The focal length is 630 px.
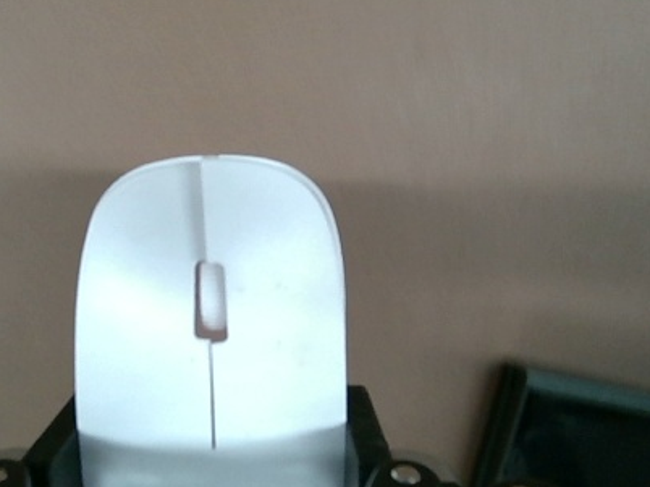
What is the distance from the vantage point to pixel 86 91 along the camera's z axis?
0.18m

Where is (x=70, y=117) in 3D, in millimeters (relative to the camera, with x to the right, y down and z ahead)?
(-78, -39, 183)

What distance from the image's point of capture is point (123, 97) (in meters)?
0.18

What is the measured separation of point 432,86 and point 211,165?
93 millimetres

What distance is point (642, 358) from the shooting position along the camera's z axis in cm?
22.2

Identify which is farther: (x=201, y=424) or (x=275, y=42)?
(x=275, y=42)

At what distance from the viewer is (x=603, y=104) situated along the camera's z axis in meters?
0.21

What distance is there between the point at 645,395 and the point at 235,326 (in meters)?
0.15

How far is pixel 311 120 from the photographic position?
0.20 meters

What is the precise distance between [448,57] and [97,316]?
0.13m

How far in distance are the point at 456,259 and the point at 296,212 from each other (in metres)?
0.09

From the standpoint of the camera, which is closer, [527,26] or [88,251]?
[88,251]

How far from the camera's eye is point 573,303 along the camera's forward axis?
21.6 cm

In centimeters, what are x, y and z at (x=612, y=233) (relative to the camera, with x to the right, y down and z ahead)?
(9.3, -0.4, 21.5)

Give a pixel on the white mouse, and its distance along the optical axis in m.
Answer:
(211, 326), 0.137 m

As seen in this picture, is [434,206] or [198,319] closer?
[198,319]

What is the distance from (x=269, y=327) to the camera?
13.8 cm

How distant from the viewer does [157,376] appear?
0.450 feet
